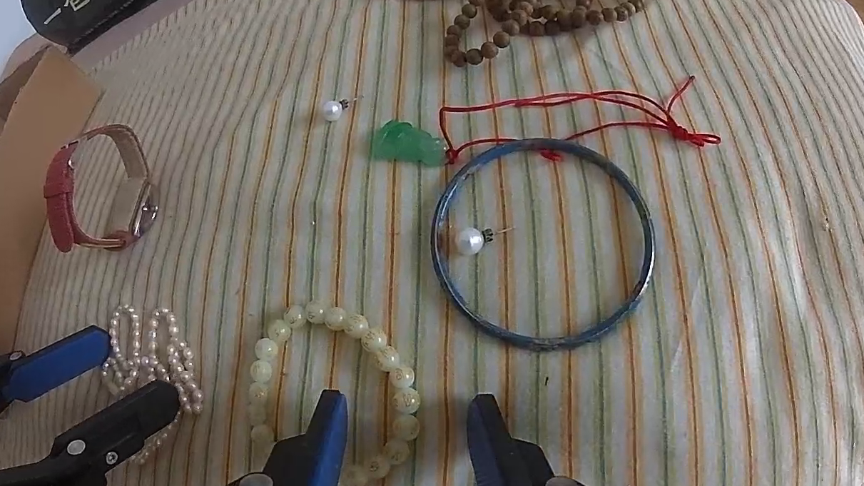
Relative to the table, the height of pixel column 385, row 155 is 0 cm.
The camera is 13 cm above the table.
